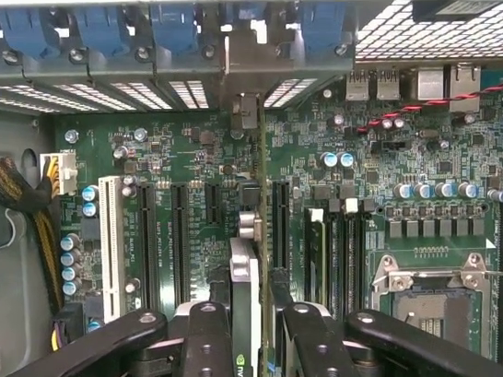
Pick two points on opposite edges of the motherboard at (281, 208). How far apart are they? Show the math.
Physical size ≈ 26.8 cm
Opposite edges: (73, 194), (501, 224)
Size in pixels = √((501 - 73)² + (224 - 194)²) = 429 px
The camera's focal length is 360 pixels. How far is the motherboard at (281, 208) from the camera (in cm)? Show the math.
Distance from the camera = focal length · physical size / size in pixels = 360 · 26.8 / 429 = 22.5 cm
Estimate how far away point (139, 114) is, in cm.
22.0
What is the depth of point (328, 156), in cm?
21.8
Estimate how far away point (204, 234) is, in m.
0.224
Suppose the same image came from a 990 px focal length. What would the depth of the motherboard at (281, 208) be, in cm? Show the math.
Distance from the camera = focal length · physical size / size in pixels = 990 · 26.8 / 429 = 61.8 cm
